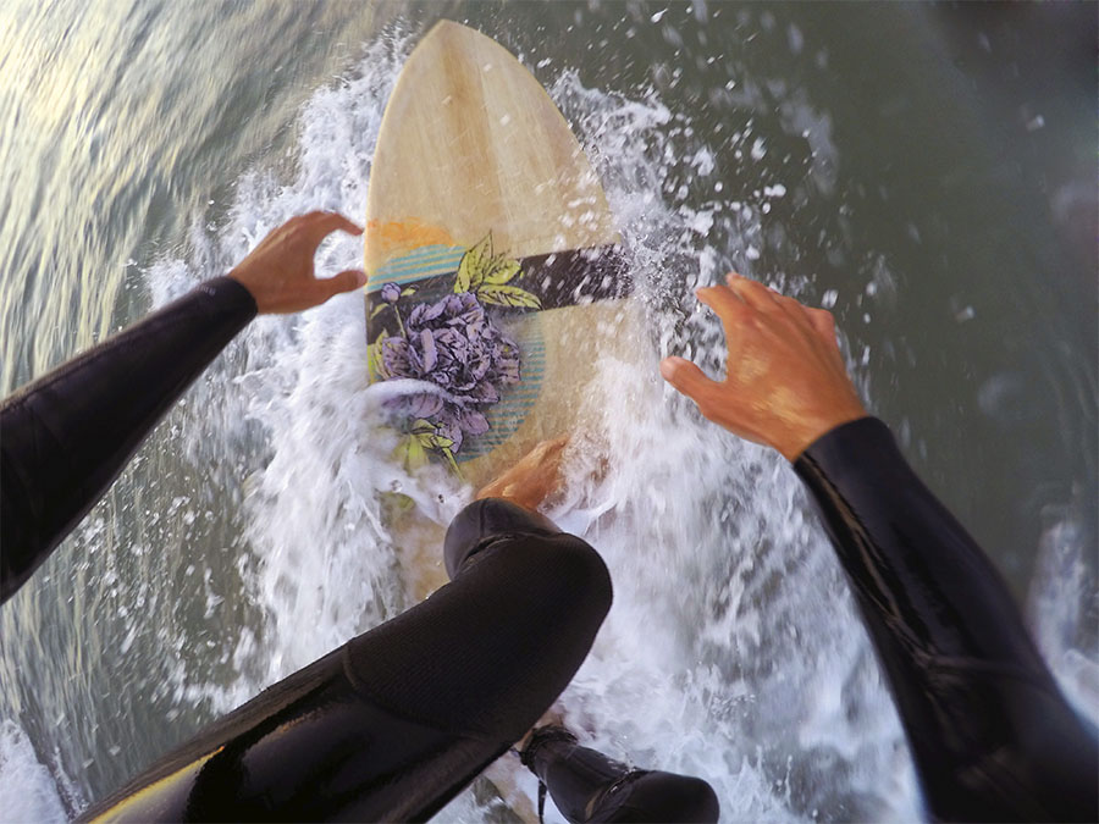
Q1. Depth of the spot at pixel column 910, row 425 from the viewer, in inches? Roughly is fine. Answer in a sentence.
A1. Looking through the camera, the spot at pixel column 910, row 425 is about 54 in away.

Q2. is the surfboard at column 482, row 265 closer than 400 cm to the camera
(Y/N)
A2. Y

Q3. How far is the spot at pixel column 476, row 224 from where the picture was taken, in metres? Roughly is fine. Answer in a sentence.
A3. Looking through the camera, the spot at pixel column 476, row 224 is about 1.57 m away.

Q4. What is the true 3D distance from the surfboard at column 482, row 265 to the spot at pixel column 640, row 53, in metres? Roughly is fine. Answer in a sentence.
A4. Taking depth into account, the surfboard at column 482, row 265 and the spot at pixel column 640, row 53 are 0.46 m apart.

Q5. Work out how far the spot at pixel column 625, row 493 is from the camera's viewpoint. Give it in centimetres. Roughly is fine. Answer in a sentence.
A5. Relative to the camera, the spot at pixel column 625, row 493 sits at a depth of 149 cm.

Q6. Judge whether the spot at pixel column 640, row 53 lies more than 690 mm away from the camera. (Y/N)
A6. Y

